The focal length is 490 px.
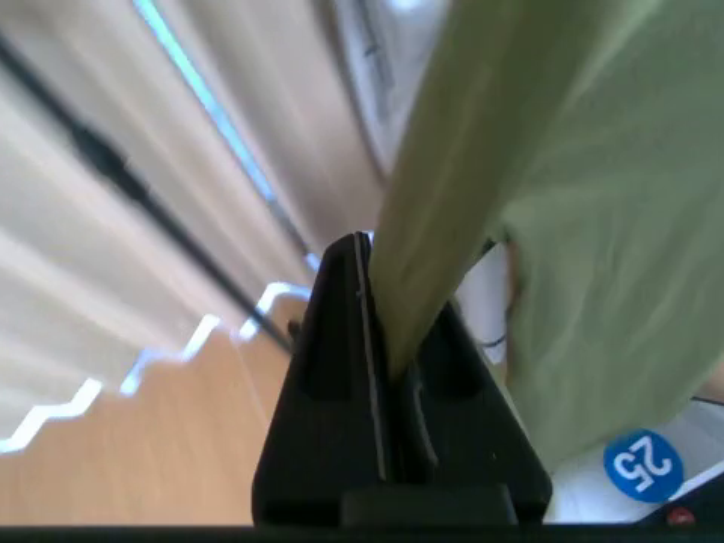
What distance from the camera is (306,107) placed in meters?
0.835

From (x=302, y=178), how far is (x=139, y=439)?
2.511 feet

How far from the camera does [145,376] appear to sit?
123.6 centimetres

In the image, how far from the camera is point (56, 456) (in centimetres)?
118.8

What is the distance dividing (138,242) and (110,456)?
1.979 feet

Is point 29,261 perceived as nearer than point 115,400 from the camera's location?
Yes

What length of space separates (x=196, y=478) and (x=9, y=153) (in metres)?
0.799

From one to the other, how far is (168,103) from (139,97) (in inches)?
1.62

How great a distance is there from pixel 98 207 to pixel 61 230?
77 millimetres

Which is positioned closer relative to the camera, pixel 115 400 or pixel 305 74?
pixel 305 74

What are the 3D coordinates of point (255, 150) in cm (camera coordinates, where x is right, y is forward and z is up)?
(-18.7, 85.2, 21.4)

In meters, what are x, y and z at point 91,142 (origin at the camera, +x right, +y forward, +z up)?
(-0.250, 0.436, 0.120)

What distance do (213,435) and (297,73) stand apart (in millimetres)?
838

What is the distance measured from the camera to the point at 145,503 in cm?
110.9

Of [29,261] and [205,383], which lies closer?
[29,261]

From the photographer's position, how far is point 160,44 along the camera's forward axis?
64.0 cm

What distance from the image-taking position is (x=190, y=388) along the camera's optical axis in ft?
3.943

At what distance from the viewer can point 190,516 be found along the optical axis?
1.086 m

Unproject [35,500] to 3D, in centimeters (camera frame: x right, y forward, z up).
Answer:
(-81.2, 115.7, -57.0)

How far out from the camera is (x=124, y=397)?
121.8 centimetres

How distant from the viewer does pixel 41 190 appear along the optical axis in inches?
29.03
